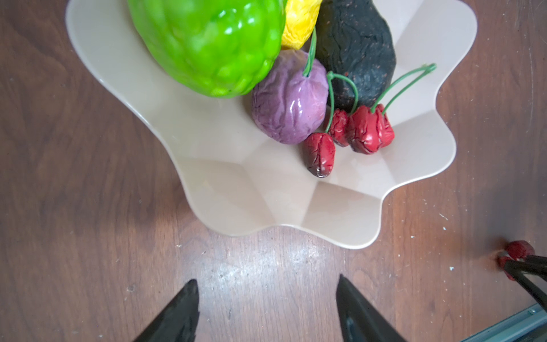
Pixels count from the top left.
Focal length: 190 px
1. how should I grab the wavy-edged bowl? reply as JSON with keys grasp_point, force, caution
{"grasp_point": "a clear section of the rim", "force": "gentle but firm", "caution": "keep it level so nothing rolls out"}
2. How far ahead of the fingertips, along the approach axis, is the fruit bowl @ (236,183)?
0.049 m
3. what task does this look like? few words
sorting fake fruit with a bowl
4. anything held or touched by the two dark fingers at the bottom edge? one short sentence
No, the two fingers are open with only bare tabletop between them.
